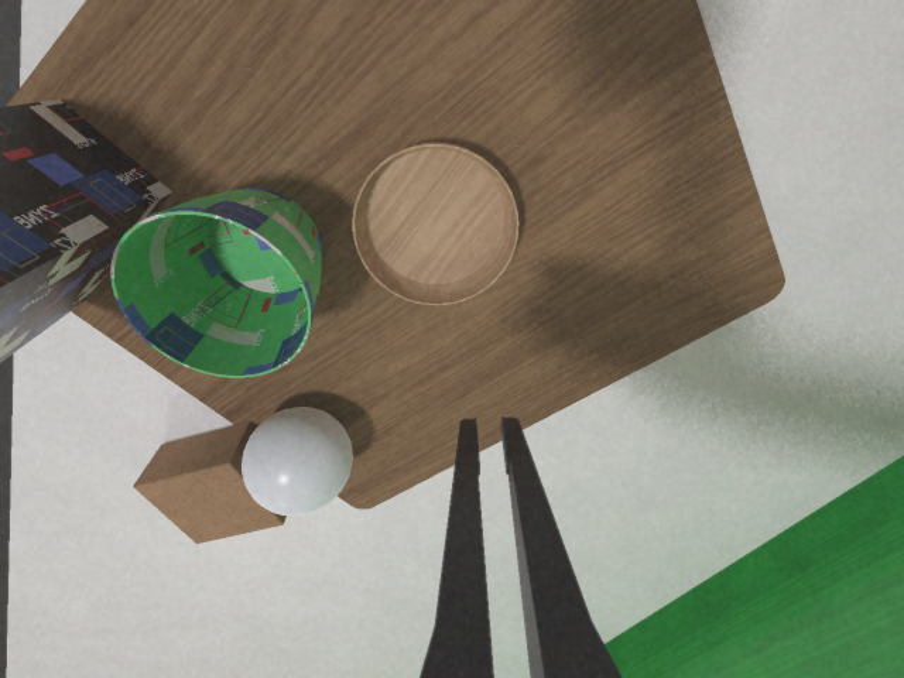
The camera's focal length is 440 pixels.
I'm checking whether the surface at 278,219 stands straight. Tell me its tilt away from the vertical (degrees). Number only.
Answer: 7
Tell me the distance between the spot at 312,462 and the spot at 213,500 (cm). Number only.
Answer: 10
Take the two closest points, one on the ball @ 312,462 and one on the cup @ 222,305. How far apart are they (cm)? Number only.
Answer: 6
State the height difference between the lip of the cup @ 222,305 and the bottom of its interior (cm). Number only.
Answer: 6
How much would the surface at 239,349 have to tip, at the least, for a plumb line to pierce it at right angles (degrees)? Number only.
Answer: 84
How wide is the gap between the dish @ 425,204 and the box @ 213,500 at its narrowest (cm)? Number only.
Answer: 15
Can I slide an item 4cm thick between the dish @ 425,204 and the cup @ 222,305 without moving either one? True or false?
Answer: False
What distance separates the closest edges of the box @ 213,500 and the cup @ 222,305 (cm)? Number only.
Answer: 10
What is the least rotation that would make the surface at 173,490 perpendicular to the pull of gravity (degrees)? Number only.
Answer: 0
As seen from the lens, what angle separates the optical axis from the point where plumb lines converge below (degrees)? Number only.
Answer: 34
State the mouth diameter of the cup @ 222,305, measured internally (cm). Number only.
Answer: 7
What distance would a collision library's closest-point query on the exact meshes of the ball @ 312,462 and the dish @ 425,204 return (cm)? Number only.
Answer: 10
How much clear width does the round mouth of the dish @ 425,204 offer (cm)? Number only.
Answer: 8
